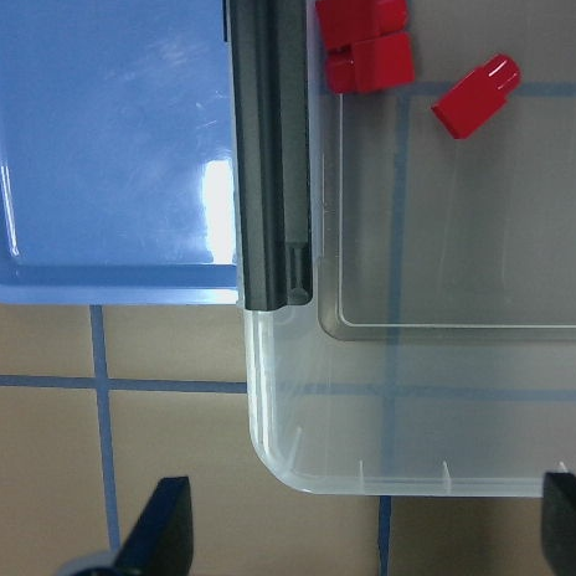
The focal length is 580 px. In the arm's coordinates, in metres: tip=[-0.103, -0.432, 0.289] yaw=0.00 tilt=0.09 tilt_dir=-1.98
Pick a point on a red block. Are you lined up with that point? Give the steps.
Red block: at (479, 94)
Going straight down, the gripper lands at: (350, 280)
Error right in the picture ≈ 0.086 m
Error up in the picture ≈ 0.131 m
Picture right, in the arm's axes = (cos(yaw), sin(yaw)) = (cos(0.00), sin(0.00)) = (1.000, 0.000)
Picture up, in the arm's axes = (-sin(yaw), cos(yaw)) = (0.000, 1.000)
Move = error right × picture right + error up × picture up = 0.086 × (1.000, 0.000) + 0.131 × (0.000, 1.000) = (0.086, 0.131) m
Target = tip + move = (-0.103, -0.432) + (0.086, 0.131) = (-0.017, -0.301) m
Length of the move = √(0.086² + 0.131²) = 0.157 m
Lined up (within 0.02 m)? 0.157 ≥ 0.02, so no
